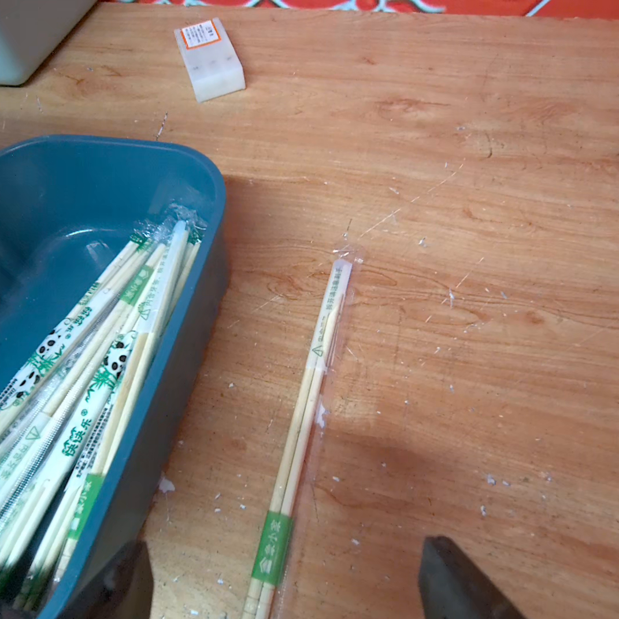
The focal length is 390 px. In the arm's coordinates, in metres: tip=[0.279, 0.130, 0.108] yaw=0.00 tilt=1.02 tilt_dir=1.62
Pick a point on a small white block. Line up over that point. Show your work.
Small white block: pixel (206, 49)
Where the gripper would land: (304, 577)
Error right in the image: about -0.085 m
Error up in the image: about 0.405 m
Image right, in the arm's axes = (cos(yaw), sin(yaw)) = (cos(0.00), sin(0.00)) = (1.000, 0.000)
Image up, in the arm's axes = (-sin(yaw), cos(yaw)) = (0.000, 1.000)
Move = error right * image right + error up * image up = -0.085 * (1.000, 0.000) + 0.405 * (0.000, 1.000) = (-0.085, 0.405) m
Target = tip + move = (0.279, 0.130) + (-0.085, 0.405) = (0.194, 0.535) m
Length of the move = sqrt((-0.085)^2 + 0.405^2) = 0.414 m
Lined up to begin with (within 0.02 m)? 0.414 >= 0.02, so no
